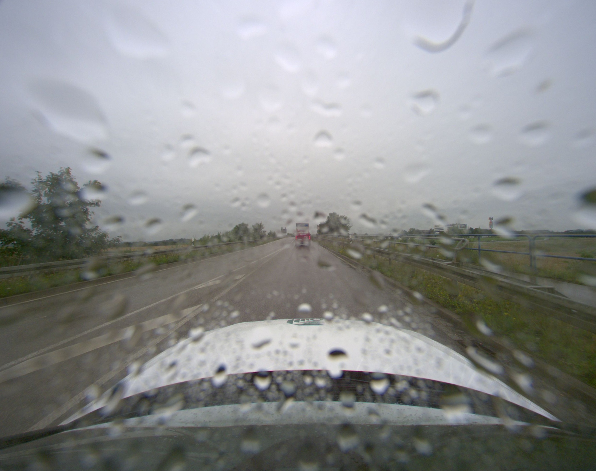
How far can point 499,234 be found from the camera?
313 inches

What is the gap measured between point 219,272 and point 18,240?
359 inches

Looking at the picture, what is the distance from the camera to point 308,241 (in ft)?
86.2

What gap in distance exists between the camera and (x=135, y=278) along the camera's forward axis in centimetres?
876

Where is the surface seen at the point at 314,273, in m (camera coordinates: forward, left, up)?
(8.53, -0.48, -1.49)

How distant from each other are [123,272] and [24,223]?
20.3ft

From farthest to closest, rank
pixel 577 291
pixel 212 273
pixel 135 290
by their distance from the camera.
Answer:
1. pixel 212 273
2. pixel 135 290
3. pixel 577 291

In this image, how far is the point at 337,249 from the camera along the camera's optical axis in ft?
59.1

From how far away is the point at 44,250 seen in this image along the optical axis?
10.0 metres

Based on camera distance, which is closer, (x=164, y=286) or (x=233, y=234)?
(x=164, y=286)

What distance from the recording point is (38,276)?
6.93 m

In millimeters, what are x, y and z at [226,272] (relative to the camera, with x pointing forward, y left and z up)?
(9259, 3143, -1555)

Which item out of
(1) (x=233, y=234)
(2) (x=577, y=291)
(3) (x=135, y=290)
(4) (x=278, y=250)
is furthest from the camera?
(1) (x=233, y=234)

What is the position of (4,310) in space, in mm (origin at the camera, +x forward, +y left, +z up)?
(5641, 7528, -1901)

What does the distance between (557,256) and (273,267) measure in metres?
9.36

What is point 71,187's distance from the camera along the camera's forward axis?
10.7 meters

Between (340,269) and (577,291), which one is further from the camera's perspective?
(340,269)

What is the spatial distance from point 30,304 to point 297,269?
7.70 meters

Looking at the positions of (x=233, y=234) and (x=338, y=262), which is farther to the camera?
(x=233, y=234)

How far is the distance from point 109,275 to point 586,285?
1455 centimetres

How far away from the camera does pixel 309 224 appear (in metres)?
44.3

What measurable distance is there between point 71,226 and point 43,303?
257 inches

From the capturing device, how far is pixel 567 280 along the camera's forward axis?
5776 mm
